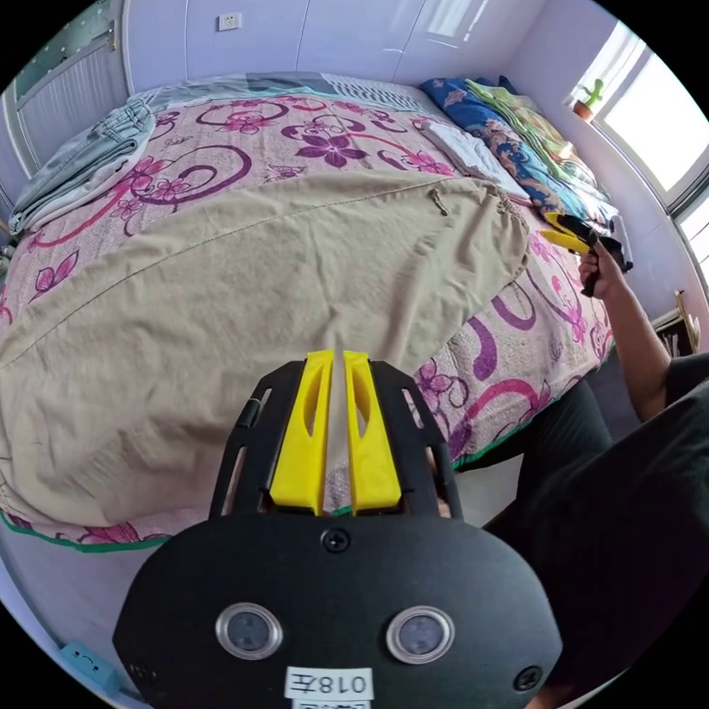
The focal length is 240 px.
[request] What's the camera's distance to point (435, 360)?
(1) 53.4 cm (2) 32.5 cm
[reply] 2
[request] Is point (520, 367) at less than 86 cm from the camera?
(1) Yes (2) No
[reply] 1
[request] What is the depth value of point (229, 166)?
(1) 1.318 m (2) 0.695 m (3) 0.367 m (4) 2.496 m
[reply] 3
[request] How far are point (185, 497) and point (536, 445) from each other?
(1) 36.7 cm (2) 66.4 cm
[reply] 2
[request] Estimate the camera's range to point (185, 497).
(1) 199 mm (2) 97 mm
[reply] 1
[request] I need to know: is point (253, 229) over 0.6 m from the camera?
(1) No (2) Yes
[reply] 1
